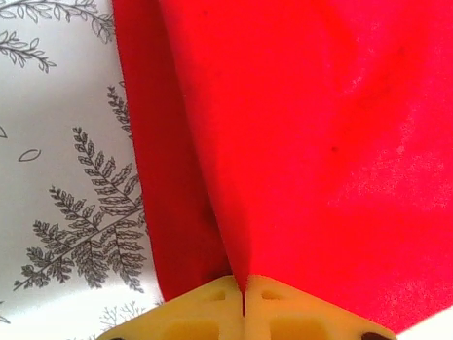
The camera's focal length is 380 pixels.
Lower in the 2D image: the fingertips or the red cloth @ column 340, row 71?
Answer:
The fingertips.
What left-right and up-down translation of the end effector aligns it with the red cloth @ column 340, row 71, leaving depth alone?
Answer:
3.9 cm right; 3.6 cm up.
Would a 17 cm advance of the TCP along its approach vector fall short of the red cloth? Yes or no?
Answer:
No.
